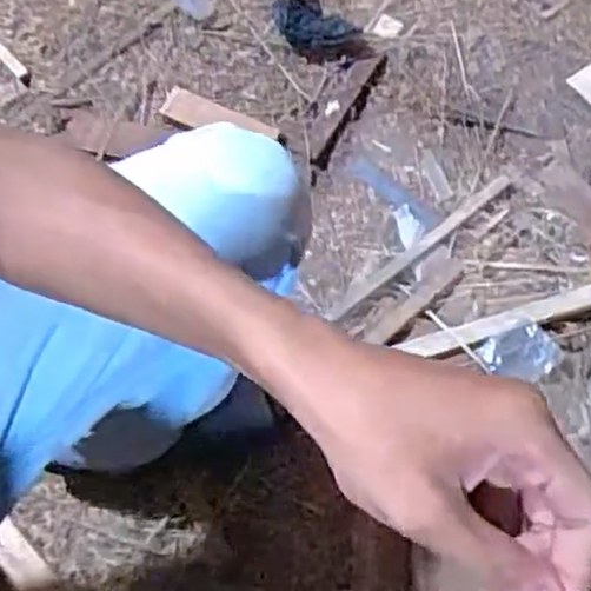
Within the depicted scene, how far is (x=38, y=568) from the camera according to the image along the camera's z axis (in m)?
0.784

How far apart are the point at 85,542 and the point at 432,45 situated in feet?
2.271

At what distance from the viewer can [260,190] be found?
1.413ft

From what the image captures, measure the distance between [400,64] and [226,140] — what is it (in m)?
0.595

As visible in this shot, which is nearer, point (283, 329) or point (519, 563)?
point (519, 563)

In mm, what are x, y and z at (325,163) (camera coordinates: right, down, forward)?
(37, -162, 954)

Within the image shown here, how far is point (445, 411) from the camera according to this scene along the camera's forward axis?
11.17 inches

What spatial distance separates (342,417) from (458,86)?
772 mm

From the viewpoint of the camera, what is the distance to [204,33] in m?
0.969

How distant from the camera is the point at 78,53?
3.076 ft

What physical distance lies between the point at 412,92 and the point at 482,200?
0.169 meters

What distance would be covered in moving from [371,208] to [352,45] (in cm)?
21.7

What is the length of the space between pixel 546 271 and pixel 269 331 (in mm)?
642

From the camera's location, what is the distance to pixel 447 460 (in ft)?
0.915

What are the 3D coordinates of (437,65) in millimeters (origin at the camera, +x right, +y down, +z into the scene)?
(181, -293, 979)

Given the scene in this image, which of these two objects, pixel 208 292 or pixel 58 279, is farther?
pixel 58 279

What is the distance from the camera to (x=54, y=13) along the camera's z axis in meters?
0.951

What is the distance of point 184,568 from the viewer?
2.530 ft

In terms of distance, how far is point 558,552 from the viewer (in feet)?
0.920

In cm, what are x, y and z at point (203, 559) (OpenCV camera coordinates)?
(-8.4, 24.1, 76.9)

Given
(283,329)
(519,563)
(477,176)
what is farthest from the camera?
(477,176)

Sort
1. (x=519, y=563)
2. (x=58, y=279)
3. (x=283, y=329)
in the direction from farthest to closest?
(x=58, y=279) → (x=283, y=329) → (x=519, y=563)

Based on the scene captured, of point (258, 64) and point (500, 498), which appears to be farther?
point (258, 64)
